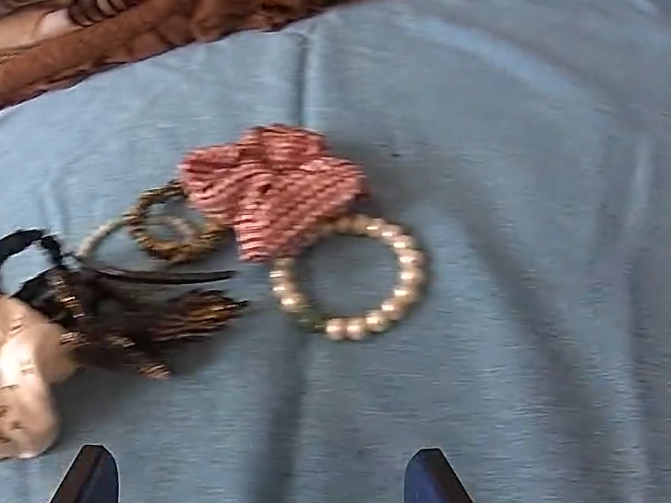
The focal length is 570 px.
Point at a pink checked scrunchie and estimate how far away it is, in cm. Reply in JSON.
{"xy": [277, 180], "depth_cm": 26.3}
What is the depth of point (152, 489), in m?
0.224
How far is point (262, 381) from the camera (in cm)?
23.9
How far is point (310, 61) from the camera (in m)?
0.376
